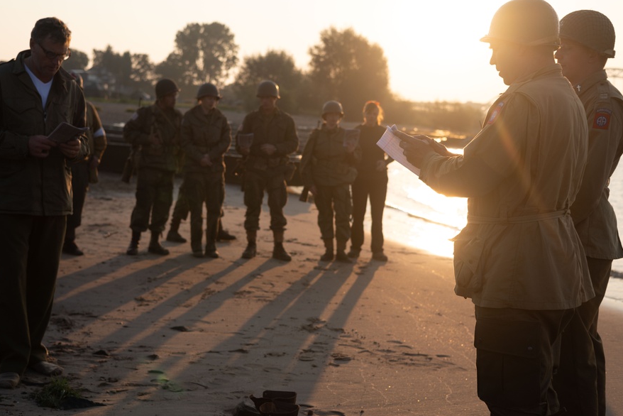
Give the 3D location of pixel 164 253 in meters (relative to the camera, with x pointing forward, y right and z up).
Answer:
(10.54, -1.99, -0.62)

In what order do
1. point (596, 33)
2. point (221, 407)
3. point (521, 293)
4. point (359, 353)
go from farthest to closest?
point (359, 353), point (221, 407), point (596, 33), point (521, 293)

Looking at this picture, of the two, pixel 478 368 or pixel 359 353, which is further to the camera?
pixel 359 353

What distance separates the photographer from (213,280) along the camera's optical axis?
29.8ft

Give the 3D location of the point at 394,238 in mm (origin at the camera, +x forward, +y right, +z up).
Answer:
(14308, 1535, -568)

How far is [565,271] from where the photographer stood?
3259 mm

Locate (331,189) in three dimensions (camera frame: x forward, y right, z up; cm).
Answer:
(1091, 27, 26)

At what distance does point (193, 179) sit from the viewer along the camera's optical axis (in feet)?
34.3

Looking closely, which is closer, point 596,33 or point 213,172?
point 596,33

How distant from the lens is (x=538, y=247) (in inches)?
126

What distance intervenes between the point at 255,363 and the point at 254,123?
5.44 meters

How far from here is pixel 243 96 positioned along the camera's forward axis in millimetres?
75646

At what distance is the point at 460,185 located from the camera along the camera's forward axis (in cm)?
325

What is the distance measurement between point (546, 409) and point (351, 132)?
25.2ft

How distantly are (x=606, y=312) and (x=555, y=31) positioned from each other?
591 cm

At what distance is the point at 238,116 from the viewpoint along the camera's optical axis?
209ft

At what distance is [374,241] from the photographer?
11.2 m

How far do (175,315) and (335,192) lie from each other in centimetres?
412

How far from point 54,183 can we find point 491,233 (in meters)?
3.20

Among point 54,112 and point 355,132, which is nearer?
point 54,112

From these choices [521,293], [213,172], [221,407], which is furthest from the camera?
[213,172]

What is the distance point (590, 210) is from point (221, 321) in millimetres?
4072

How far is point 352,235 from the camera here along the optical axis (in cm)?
1154
